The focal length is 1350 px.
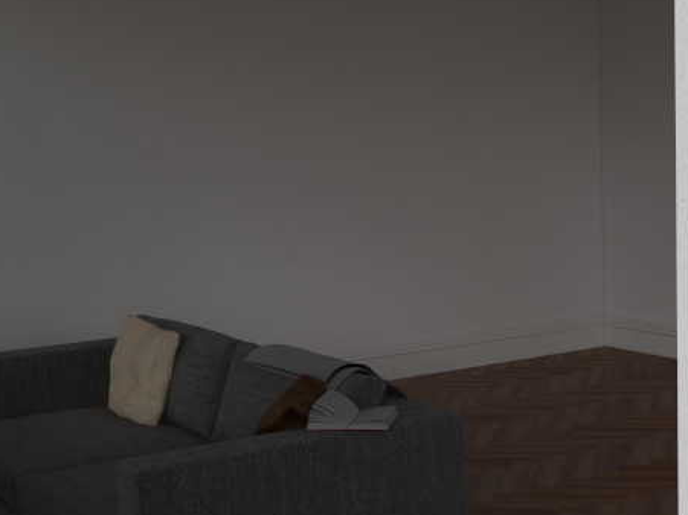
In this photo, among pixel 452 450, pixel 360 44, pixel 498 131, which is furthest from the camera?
pixel 498 131

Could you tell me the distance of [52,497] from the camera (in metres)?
5.06

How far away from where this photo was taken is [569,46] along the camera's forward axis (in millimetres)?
9442

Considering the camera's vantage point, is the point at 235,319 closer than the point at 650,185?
Yes

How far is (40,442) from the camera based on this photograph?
5820 millimetres

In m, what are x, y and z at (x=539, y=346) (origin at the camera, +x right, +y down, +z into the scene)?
(1.38, 0.63, 9.47)

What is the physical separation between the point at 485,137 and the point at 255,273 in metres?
1.92

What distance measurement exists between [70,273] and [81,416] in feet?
5.31

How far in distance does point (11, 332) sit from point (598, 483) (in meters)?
3.40

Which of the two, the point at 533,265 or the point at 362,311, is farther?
the point at 533,265

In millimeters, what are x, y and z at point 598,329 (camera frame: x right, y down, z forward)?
(1858, 528, 9740)

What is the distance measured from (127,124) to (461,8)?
244 cm

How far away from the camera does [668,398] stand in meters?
7.87

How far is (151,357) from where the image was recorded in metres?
6.10

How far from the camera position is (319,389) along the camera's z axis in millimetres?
4988

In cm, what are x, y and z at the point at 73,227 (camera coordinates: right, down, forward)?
(-150, -16, 777)

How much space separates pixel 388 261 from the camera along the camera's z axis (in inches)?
347

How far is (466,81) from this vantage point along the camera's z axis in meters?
9.02

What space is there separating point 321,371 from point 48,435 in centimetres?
151

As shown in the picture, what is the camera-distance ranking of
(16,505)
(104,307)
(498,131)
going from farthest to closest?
(498,131), (104,307), (16,505)

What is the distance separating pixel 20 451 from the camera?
5707 millimetres

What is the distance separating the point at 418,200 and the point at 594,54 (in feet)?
5.90
